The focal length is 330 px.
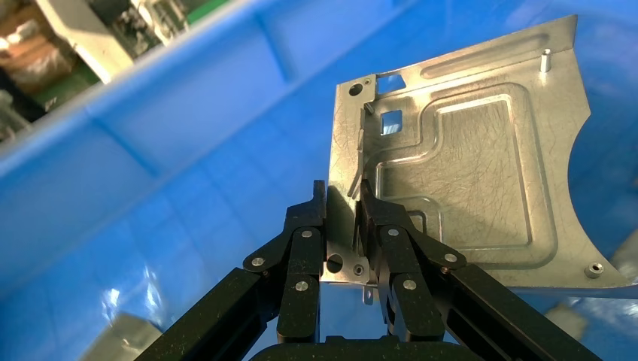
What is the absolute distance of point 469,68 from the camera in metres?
0.177
